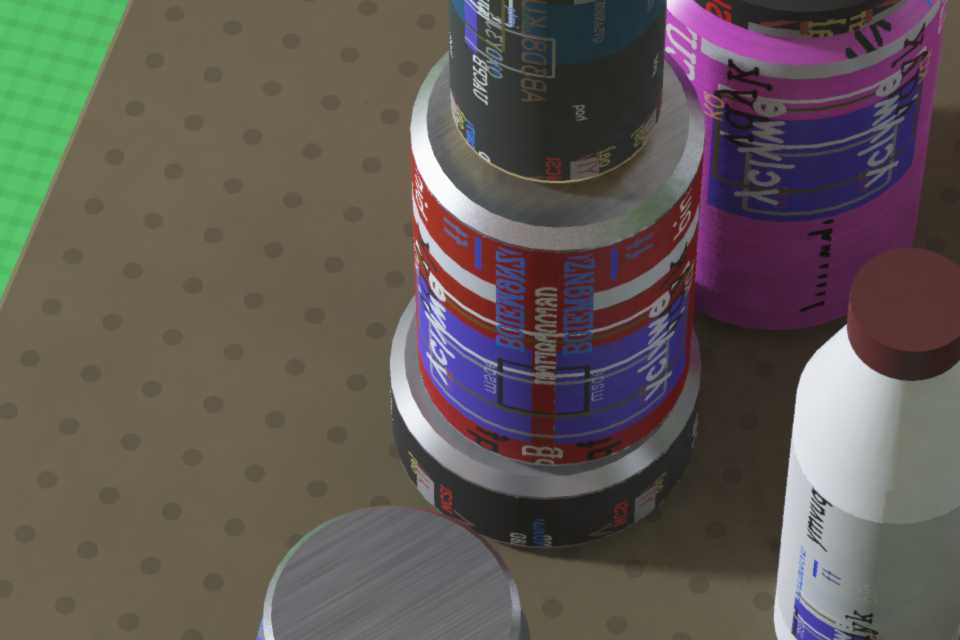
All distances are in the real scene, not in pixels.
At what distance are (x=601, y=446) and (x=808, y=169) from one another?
0.09 m

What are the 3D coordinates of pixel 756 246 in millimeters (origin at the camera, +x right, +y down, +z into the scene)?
(76, -20, 1173)

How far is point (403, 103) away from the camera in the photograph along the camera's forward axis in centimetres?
125.8

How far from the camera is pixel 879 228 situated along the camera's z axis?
1.18 meters

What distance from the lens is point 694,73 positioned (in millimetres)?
1123

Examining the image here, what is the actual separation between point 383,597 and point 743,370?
0.21 meters

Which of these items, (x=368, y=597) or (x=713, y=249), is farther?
(x=713, y=249)

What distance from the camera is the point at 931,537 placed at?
1079 millimetres

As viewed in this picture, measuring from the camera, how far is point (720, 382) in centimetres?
120.4

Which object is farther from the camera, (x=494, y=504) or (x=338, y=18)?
(x=338, y=18)

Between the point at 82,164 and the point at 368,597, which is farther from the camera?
the point at 82,164

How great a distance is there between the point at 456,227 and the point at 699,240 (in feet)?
0.43

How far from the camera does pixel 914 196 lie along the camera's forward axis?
1194 millimetres

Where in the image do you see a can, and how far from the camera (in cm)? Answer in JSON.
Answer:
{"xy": [555, 286], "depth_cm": 107.2}

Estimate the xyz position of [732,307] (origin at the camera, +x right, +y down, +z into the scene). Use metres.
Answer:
(0.071, -0.004, 1.201)

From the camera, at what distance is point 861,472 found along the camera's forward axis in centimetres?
105.7

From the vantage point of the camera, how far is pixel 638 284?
108.2 centimetres

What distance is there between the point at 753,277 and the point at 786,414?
0.04 meters
